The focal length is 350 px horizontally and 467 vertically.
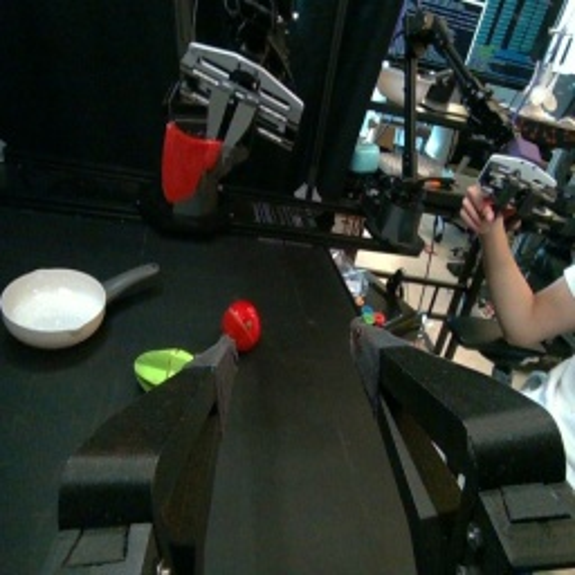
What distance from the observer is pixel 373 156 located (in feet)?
3.46

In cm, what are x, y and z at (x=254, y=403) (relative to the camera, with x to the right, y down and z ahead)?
(-4.3, 10.8, 44.7)

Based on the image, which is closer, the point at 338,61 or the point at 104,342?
the point at 104,342

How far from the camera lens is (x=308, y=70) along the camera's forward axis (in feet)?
2.72

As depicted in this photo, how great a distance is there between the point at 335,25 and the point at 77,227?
0.63m

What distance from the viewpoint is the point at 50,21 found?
701 mm

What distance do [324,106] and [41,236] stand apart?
637 millimetres

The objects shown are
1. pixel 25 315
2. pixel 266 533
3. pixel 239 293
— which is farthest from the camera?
pixel 239 293

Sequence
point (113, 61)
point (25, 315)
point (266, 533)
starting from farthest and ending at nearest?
point (113, 61), point (25, 315), point (266, 533)

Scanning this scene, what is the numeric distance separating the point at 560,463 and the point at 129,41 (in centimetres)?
88.2

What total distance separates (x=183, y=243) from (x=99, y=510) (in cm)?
62.1

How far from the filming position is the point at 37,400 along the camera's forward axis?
38.0 centimetres

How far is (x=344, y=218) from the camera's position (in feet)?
3.26

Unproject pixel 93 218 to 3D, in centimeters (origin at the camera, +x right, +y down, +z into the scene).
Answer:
(-36.3, -9.9, 64.9)

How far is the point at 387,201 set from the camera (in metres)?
0.86

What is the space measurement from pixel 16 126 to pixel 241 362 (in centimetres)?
68.8

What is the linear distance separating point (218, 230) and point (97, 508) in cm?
65.9

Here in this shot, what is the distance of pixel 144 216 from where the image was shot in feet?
2.22

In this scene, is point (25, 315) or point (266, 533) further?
point (25, 315)

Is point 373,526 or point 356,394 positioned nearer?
point 373,526

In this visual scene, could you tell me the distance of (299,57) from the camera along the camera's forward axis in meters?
0.81

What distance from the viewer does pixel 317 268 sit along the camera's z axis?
2.326 feet

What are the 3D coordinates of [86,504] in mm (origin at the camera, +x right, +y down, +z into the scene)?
(-40, 32, 68)
